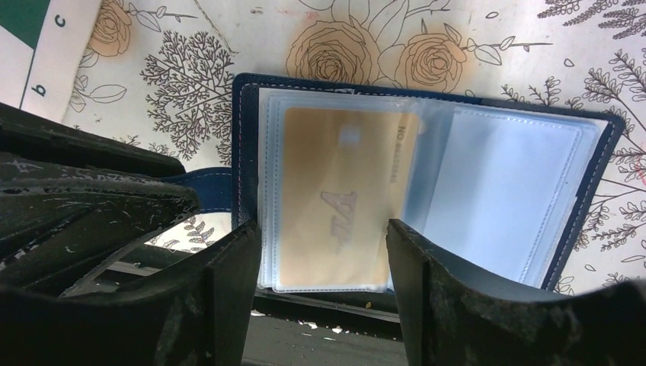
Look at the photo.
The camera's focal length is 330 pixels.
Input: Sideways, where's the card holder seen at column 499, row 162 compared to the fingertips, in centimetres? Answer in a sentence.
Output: Measured sideways from the fingers, the position of the card holder seen at column 499, row 162 is 7.2 cm right.
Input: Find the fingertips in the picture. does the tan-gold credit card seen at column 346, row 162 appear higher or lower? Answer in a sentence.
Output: In the picture, the tan-gold credit card seen at column 346, row 162 appears higher than the fingertips.
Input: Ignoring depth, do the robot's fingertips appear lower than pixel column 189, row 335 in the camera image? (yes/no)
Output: No.
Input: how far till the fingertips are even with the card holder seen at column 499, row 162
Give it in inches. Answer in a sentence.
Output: In the pointing direction, the distance still to close between the jaws and the card holder seen at column 499, row 162 is 0.5 in.
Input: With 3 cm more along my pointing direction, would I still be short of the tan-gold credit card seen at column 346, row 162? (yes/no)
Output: no
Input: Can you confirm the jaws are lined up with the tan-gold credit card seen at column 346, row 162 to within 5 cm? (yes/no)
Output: yes
